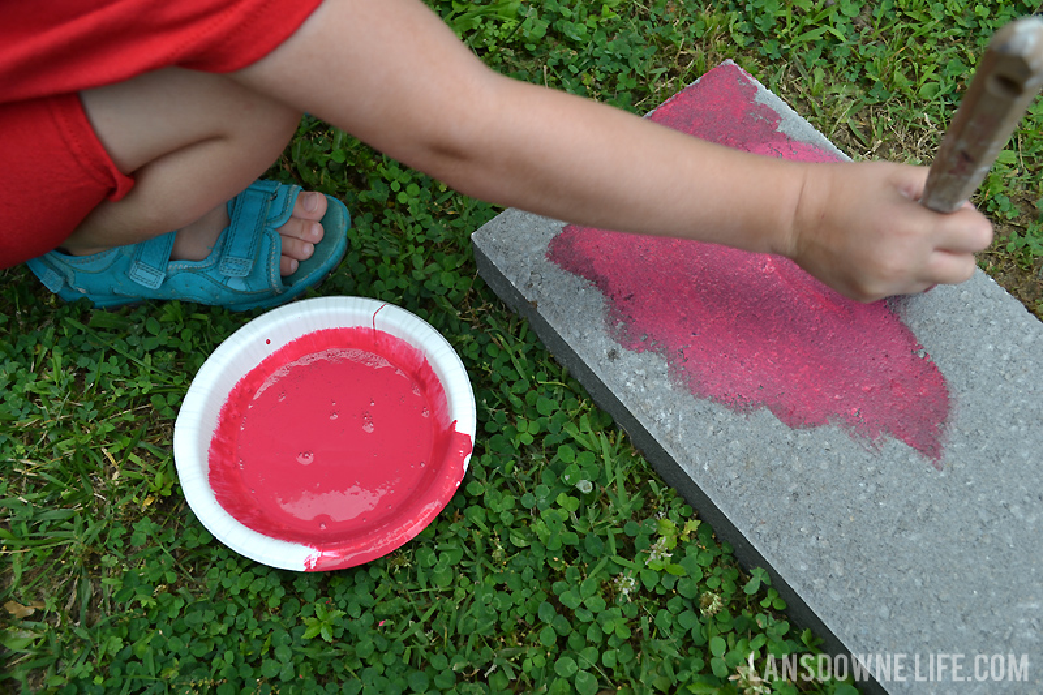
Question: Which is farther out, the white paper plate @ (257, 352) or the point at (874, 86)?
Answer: The point at (874, 86).

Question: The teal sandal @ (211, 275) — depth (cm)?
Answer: 51.8 cm.

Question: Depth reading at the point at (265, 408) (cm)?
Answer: 51.0 cm.

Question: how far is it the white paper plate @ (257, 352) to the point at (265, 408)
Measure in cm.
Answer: 2.9 cm.

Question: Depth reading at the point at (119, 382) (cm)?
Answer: 52.8 cm.

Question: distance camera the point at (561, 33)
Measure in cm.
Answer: 62.3 cm.

